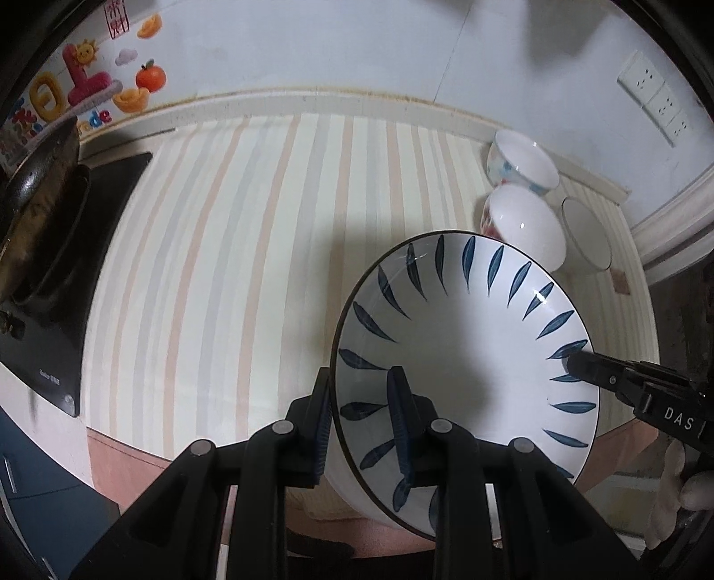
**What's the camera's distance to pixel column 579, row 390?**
5.3 inches

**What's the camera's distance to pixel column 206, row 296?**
9.6 inches

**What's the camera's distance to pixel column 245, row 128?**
12.4 inches

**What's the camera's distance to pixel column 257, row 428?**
8.5 inches

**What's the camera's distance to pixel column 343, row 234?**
11.0 inches

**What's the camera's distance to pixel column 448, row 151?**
13.4 inches

